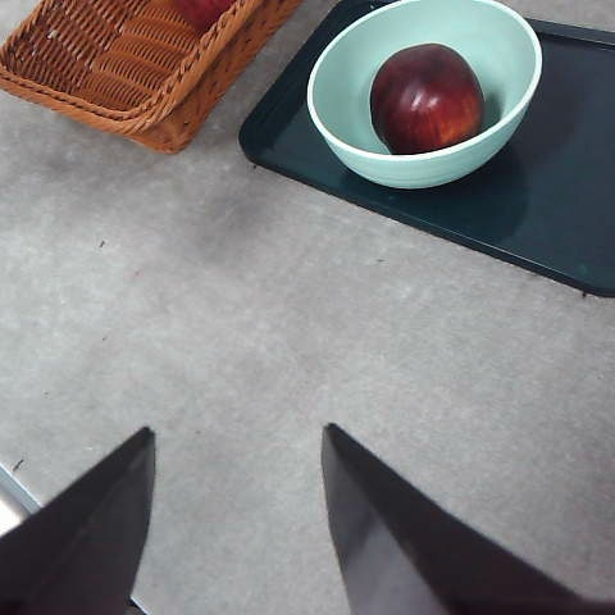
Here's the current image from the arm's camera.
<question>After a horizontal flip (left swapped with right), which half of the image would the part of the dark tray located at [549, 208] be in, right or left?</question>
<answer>left</answer>
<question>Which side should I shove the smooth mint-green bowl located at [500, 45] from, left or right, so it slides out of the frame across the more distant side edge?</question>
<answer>right</answer>
